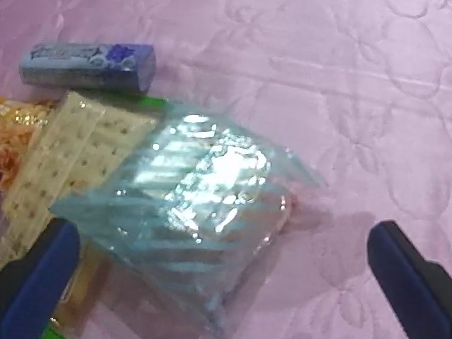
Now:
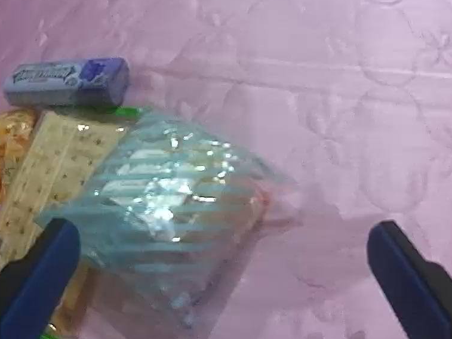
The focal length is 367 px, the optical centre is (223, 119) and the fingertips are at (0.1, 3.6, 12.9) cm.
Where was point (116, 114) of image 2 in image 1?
[143, 103]
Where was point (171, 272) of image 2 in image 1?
[206, 269]
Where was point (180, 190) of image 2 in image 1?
[218, 186]
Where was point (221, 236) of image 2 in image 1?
[253, 236]
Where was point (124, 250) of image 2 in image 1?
[154, 247]
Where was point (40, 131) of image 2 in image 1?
[62, 112]
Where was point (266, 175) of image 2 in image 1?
[300, 176]
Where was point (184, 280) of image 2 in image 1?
[215, 281]
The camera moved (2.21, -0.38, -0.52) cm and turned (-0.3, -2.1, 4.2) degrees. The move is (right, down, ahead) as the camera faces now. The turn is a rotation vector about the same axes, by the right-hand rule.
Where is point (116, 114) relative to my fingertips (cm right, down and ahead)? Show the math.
Match in image 1: (143, 103)
Lens distortion: small
Without the rotation = (143, 103) rotated by (0.3, 2.1, -4.2) degrees = (156, 107)
Disparity in x = 156 − 116 = 40 px
Pixels from centre = 156 − 223 = -67 px
Depth = (focal length × move right − pixels from centre × move ahead) / disparity = (367 × 2.21 − (-67) × (-0.52)) / 40 = (811.07 − 34.84) / 40 = 776.23 / 40 = 19.4 cm
Right of the camera = (x − centre x) × depth / focal length = (116 − 223) × 19.4 / 367 = -5.7 cm
Down from the camera = (y − centre y) × depth / focal length = (114 − 119) × 19.4 / 367 = -0.3 cm
From the fingertips = (right, down, depth) − fingertips = (-5.7, -0.3, 19.4) − (0.1, 3.6, 12.9) = (-5.8, -3.9, 6.5) cm
Between the fingers? no
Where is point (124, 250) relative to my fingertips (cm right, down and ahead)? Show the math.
Match in image 1: (154, 247)
Lens distortion: too large to triangulate
Estimated depth ≈ 12.1 cm
Right of the camera ≈ -3.5 cm
Down from the camera ≈ 4.7 cm
From the fingertips = (right, down, depth) − fingertips = (-3.5, 4.7, 12.1) − (0.1, 3.6, 12.9) = (-3.6, 1.1, -0.8) cm
Between the fingers? maybe
